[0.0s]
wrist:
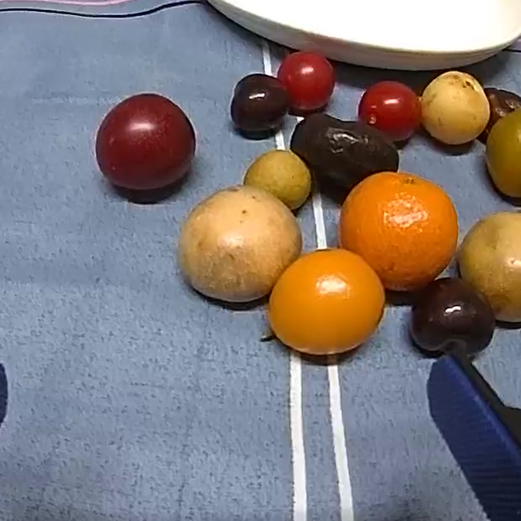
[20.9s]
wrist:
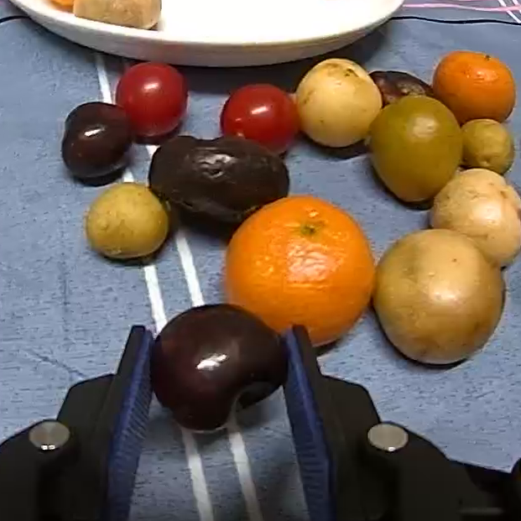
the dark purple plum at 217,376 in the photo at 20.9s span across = 3.0 cm.
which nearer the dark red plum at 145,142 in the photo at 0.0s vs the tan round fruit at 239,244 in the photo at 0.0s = The tan round fruit.
